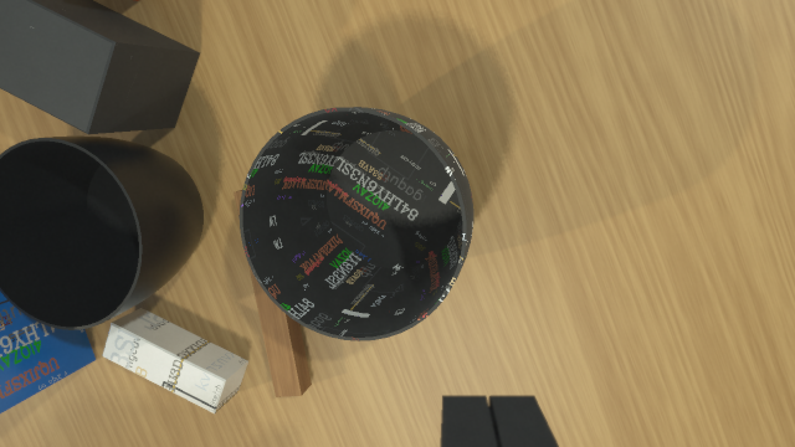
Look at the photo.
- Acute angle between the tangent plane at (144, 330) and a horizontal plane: 89 deg
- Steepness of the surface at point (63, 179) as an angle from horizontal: 78 deg
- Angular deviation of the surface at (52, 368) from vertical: 0 deg
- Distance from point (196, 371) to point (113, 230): 9 cm
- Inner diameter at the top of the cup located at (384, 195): 8 cm
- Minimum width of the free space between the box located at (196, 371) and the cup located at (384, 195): 7 cm
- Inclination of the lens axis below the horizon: 72 deg
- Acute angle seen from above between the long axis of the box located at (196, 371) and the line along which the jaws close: 21 deg
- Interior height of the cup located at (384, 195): 6 cm
